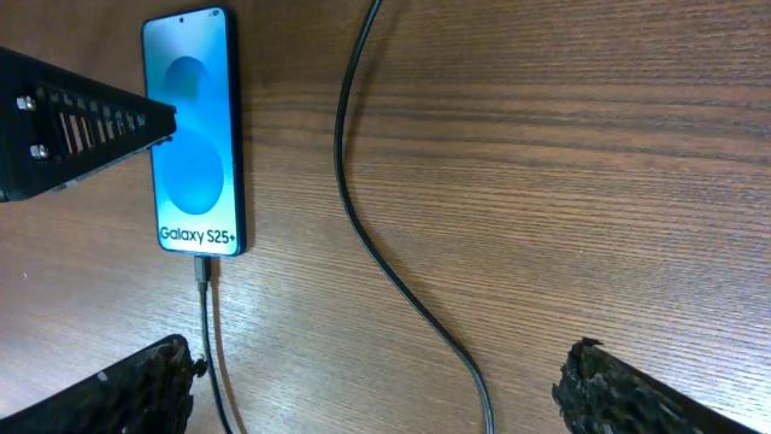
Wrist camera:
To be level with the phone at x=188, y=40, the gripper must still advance 20.9 cm.
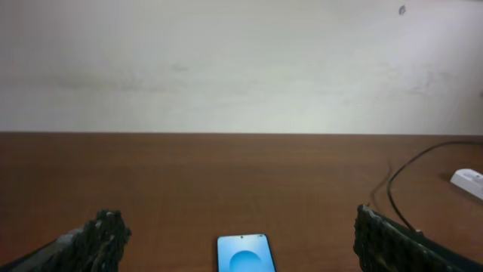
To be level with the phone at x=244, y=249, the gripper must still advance 16.7 cm.
